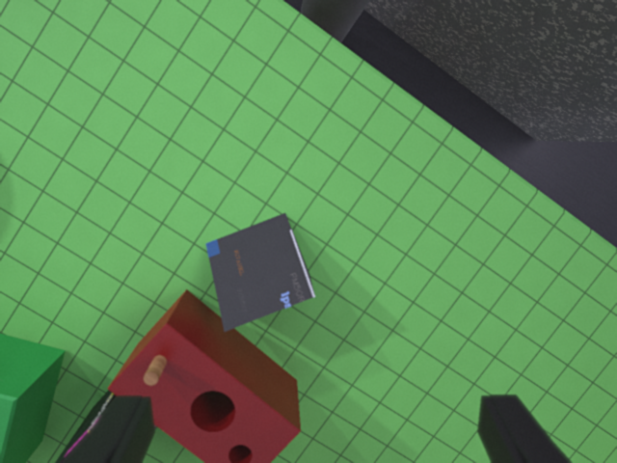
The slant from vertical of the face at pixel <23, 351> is 0°.
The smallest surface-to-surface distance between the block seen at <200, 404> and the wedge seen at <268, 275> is 0.009 m.
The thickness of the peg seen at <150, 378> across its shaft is 0.006 m.
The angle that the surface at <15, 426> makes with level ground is 90°.
